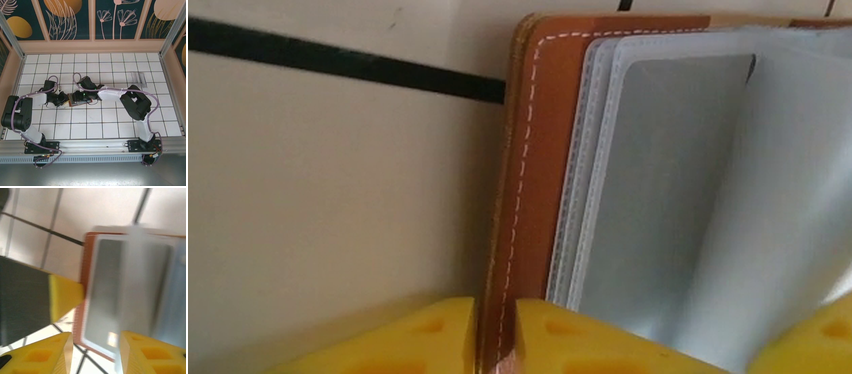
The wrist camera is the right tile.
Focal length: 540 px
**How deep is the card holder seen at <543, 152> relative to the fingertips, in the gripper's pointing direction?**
Estimated 0.7 centimetres.

